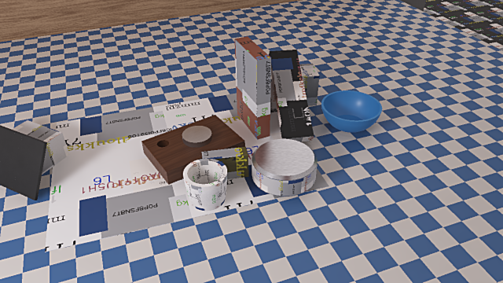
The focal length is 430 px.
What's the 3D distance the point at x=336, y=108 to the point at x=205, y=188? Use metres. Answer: 0.292 m
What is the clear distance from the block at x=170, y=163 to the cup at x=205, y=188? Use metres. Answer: 0.027 m
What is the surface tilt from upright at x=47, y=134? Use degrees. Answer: 90 degrees
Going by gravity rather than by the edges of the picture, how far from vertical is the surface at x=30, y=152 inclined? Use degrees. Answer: 31 degrees
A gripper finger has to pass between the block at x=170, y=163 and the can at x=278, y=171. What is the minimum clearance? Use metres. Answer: 0.032 m
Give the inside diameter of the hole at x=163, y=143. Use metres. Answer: 0.017 m
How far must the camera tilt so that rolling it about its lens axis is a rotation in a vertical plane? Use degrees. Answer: 36 degrees
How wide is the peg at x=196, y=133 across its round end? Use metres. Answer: 0.042 m
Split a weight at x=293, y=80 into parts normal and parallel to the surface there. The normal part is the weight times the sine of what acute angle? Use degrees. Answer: 61 degrees
